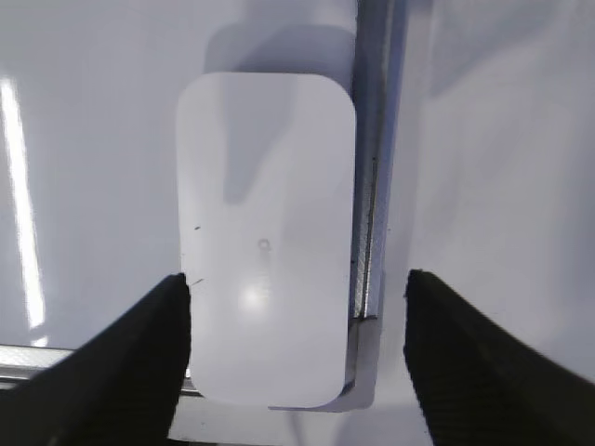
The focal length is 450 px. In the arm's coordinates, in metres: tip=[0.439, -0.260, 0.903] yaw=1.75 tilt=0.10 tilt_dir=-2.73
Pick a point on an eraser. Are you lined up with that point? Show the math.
Eraser: at (268, 238)
Spot straight below the gripper: (296, 237)
Error right in the picture ≈ -0.010 m
Error up in the picture ≈ 0.000 m
Picture right, in the arm's axes = (cos(yaw), sin(yaw)) = (cos(1.75), sin(1.75)) = (-0.178, 0.984)
Picture up, in the arm's axes = (-sin(yaw), cos(yaw)) = (-0.984, -0.178)
Move = error right × picture right + error up × picture up = -0.010 × (-0.178, 0.984) + 0.000 × (-0.984, -0.178) = (0.002, -0.010) m
New position = tip + move = (0.439, -0.260) + (0.002, -0.010) = (0.441, -0.270) m
Length of the move = √(0.002² + (-0.010)²) = 0.010 m
Lined up (within 0.02 m)? 0.010 < 0.02, so yes
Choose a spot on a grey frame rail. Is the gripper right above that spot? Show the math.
Grey frame rail: at (371, 186)
Spot straight below the gripper: (296, 237)
Error right in the picture ≈ 0.031 m
Error up in the picture ≈ 0.011 m
Picture right, in the arm's axes = (cos(yaw), sin(yaw)) = (cos(1.75), sin(1.75)) = (-0.178, 0.984)
Picture up, in the arm's axes = (-sin(yaw), cos(yaw)) = (-0.984, -0.178)
Move = error right × picture right + error up × picture up = 0.031 × (-0.178, 0.984) + 0.011 × (-0.984, -0.178) = (-0.016, 0.029) m
New position = tip + move = (0.439, -0.260) + (-0.016, 0.029) = (0.423, -0.231) m
Length of the move = √((-0.016)² + 0.029²) = 0.033 m
Lined up (within 0.02 m)? 0.033 ≥ 0.02, so no
